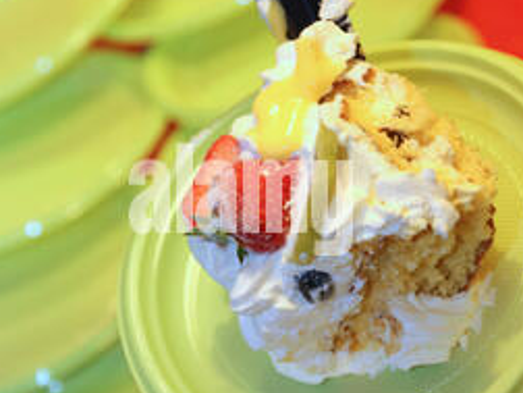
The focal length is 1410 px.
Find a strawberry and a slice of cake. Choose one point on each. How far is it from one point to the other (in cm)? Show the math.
Strawberry: pixel (243, 196), depth ≈ 44.7 cm
Slice of cake: pixel (347, 217), depth ≈ 44.8 cm
Difference across the image ≈ 3.4 cm
Depth difference = 44.8 - 44.7 = 0.1 cm
Distance = √(difference across the image² + depth difference²) = √(3.4² + 0.1²) = 3.4 cm
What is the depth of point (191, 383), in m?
0.497
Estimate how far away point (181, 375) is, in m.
0.497
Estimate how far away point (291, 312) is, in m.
0.469
